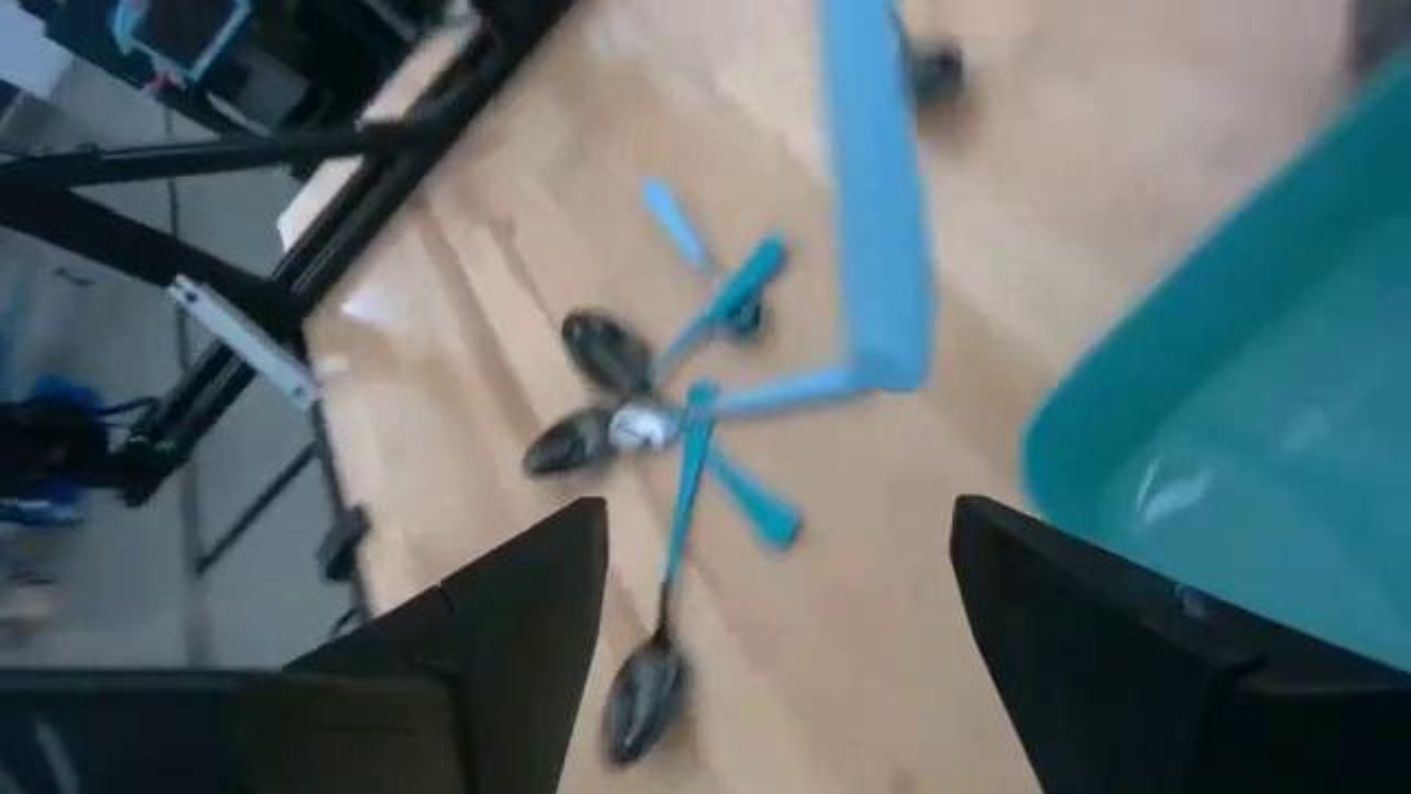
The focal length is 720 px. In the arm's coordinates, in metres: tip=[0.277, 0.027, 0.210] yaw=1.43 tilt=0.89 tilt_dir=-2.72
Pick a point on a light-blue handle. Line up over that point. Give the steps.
Light-blue handle: pixel (658, 199)
Where the gripper would land: (1042, 616)
Error right in the image ≈ -0.198 m
Error up in the image ≈ 0.274 m
Image right, in the arm's axes = (cos(yaw), sin(yaw)) = (cos(1.43), sin(1.43)) = (0.140, 0.990)
Image up, in the arm's axes = (-sin(yaw), cos(yaw)) = (-0.990, 0.140)
Move = error right × image right + error up × image up = -0.198 × (0.140, 0.990) + 0.274 × (-0.990, 0.140) = (-0.299, -0.158) m
Target = tip + move = (0.277, 0.027) + (-0.299, -0.158) = (-0.022, -0.131) m
Length of the move = √((-0.299)² + (-0.158)²) = 0.338 m
Lined up before moving (within 0.02 m)? 0.338 ≥ 0.02, so no
